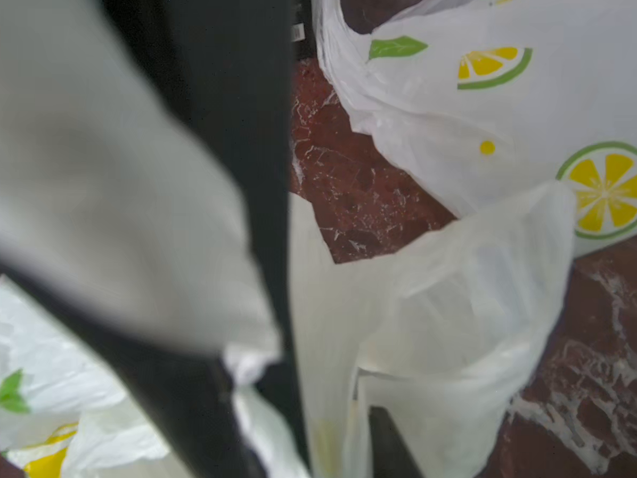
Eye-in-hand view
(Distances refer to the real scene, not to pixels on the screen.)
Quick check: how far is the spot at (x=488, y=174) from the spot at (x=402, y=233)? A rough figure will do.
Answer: about 4 inches
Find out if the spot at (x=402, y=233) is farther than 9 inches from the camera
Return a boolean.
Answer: true
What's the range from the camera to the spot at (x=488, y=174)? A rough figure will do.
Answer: about 11 inches
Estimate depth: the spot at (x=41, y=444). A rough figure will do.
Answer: about 4 inches
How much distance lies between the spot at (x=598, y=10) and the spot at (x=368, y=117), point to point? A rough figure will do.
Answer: about 7 inches
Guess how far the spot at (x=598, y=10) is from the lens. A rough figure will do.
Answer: about 11 inches
